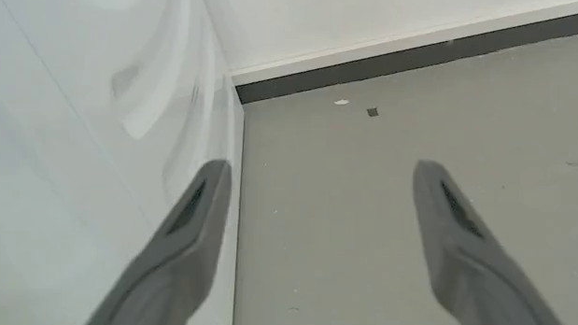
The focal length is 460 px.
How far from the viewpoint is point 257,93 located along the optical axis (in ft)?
2.785

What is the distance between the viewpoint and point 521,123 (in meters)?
0.666

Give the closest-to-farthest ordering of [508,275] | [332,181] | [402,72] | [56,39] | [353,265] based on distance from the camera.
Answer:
[508,275] < [56,39] < [353,265] < [332,181] < [402,72]

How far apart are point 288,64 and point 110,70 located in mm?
482

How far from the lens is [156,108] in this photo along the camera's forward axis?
0.429 m

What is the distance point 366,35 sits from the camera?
774 mm

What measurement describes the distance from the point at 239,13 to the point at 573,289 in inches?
23.86

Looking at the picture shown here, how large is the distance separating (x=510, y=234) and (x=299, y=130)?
1.229ft

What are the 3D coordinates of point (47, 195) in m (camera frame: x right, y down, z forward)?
(-0.141, 0.019, 0.272)

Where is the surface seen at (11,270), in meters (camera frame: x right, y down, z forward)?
(-0.189, 0.073, 0.319)

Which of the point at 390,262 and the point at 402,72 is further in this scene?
the point at 402,72

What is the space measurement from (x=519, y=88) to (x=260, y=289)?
51.6 cm

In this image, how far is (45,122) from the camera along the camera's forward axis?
0.262 meters

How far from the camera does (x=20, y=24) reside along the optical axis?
0.255 m

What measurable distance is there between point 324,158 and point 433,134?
6.79 inches

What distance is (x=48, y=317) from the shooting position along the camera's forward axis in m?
0.362

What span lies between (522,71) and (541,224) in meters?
0.324

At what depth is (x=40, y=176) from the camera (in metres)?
0.262

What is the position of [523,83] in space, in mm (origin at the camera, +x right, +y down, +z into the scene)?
(383, -129, 726)

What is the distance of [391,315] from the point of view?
19.91 inches

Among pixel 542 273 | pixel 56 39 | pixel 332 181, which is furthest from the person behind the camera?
pixel 332 181

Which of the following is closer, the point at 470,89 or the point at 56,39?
the point at 56,39
